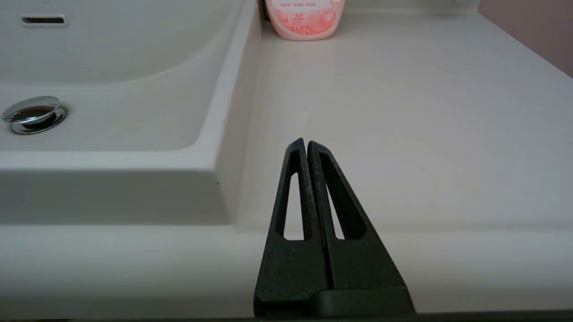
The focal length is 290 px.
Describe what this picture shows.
A closed black gripper points over a white counter beside a white sink basin with a metal drain, with the bottom of a pink bottle visible at the back.
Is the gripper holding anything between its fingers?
No, the gripper's fingers are closed with nothing between them.
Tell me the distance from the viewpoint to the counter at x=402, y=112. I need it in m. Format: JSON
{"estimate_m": 0.291}
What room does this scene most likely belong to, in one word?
Bathroom
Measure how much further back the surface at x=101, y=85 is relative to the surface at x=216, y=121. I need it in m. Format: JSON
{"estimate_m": 0.199}
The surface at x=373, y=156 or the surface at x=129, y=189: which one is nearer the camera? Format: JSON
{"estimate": "surface at x=129, y=189"}
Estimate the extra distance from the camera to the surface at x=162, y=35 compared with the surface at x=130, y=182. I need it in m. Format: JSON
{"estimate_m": 0.218}
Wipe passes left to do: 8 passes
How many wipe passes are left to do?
There are 8 passes left to do.
